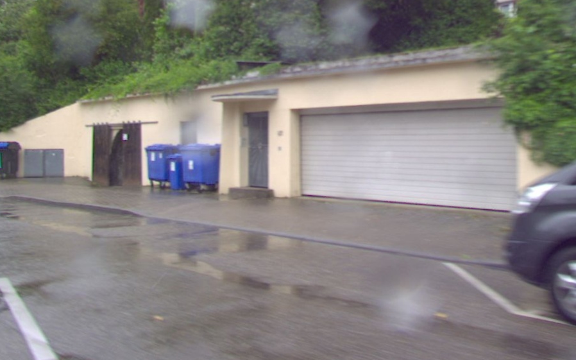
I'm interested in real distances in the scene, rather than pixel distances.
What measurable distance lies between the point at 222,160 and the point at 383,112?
5581 millimetres

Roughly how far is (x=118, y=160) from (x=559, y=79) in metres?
19.5

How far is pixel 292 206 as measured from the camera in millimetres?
16181

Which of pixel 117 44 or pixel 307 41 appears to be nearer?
pixel 307 41

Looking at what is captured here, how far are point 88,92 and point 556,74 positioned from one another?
23014 mm

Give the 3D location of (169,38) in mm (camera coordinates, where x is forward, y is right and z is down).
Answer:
(26230, -4772, -5610)

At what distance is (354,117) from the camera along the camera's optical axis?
48.6ft

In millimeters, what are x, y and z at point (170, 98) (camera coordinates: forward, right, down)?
(20305, -3603, -2487)

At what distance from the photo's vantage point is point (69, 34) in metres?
27.3

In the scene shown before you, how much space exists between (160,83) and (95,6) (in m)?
6.74

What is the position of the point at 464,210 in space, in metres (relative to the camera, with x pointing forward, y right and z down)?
(12.76, 3.57, 0.60)

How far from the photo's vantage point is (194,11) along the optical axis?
2509 centimetres

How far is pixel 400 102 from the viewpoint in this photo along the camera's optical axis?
13.3 metres

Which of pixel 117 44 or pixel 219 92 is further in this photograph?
pixel 117 44

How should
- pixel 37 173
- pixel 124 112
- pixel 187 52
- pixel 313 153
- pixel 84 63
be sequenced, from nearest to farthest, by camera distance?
pixel 313 153 → pixel 124 112 → pixel 187 52 → pixel 37 173 → pixel 84 63

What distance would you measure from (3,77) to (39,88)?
164 cm

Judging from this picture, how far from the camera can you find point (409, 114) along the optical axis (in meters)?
13.6

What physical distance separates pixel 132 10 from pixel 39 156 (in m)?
8.06

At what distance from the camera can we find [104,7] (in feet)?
91.6

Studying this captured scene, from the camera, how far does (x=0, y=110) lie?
27.4 m

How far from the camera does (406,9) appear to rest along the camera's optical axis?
2137cm

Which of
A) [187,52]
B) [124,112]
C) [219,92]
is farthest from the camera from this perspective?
[187,52]
